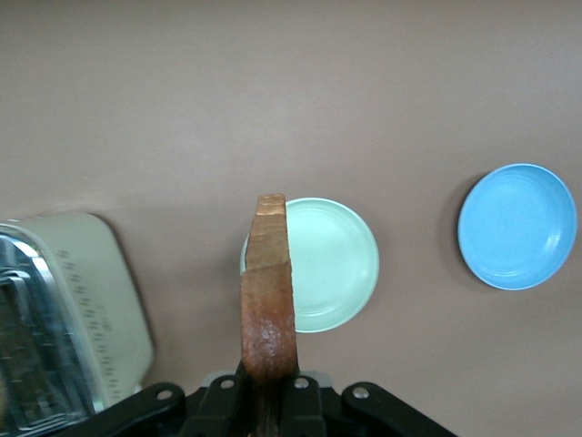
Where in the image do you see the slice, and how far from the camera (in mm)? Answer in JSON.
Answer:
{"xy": [268, 300], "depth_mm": 123}

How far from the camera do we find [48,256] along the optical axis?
325 mm

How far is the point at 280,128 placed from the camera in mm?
507

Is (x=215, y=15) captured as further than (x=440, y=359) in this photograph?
No

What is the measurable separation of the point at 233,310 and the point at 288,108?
1.010 feet

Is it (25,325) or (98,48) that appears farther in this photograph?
(98,48)

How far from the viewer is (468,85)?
53.3 cm

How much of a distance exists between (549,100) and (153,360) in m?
0.730

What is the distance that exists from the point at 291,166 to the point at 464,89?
0.290 metres

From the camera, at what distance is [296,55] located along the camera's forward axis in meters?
0.499

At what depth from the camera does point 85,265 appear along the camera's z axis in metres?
0.380

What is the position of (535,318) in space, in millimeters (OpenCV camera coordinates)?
(407, 161, 589)

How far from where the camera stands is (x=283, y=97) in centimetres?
50.3

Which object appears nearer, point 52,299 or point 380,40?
point 52,299

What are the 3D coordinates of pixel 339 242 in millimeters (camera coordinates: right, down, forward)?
(68, 30, 528)

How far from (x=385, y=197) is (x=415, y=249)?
0.319 feet

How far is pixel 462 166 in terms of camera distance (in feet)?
1.790

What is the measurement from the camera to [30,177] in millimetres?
474
